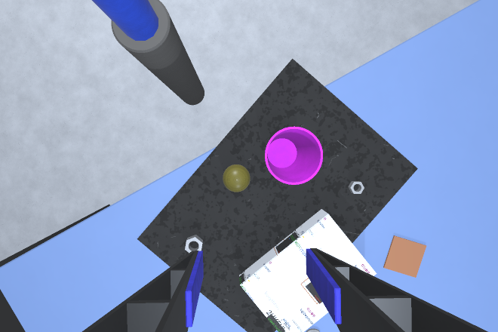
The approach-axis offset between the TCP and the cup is 33.6 centimeters.
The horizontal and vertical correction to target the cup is 8.7 centimeters right and 4.4 centimeters up.
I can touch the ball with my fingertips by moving 0.5 centimeters left, 1.1 centimeters up and 29.7 centimeters forward.
